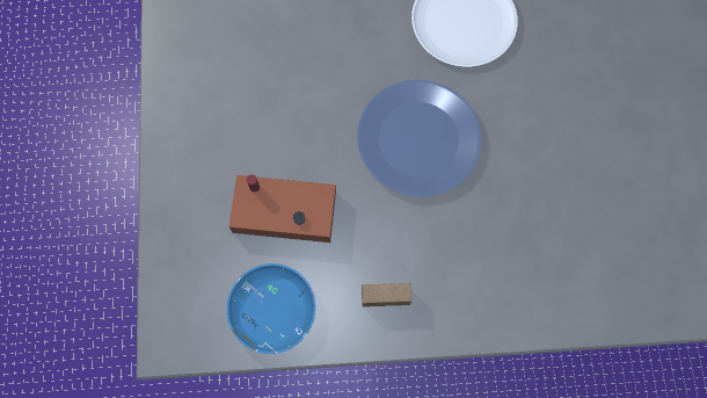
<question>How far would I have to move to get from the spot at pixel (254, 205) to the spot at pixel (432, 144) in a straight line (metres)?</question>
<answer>0.241 metres</answer>
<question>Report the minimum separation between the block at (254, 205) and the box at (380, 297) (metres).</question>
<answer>0.068 metres</answer>
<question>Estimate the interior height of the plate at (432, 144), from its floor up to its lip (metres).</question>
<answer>0.009 metres</answer>
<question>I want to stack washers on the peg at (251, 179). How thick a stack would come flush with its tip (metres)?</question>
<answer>0.034 metres</answer>
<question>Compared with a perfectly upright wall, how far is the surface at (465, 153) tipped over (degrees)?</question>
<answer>71 deg</answer>
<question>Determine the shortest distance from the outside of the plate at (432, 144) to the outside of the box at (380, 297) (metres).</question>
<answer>0.111 metres</answer>
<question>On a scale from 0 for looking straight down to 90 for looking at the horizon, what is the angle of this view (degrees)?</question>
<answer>15 deg</answer>
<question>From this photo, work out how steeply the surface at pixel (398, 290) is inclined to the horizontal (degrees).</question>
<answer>1 deg</answer>
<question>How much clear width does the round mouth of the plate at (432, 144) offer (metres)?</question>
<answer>0.153 metres</answer>
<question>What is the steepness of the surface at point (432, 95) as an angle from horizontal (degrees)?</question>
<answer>19 deg</answer>
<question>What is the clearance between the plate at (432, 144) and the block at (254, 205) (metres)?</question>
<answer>0.047 metres</answer>
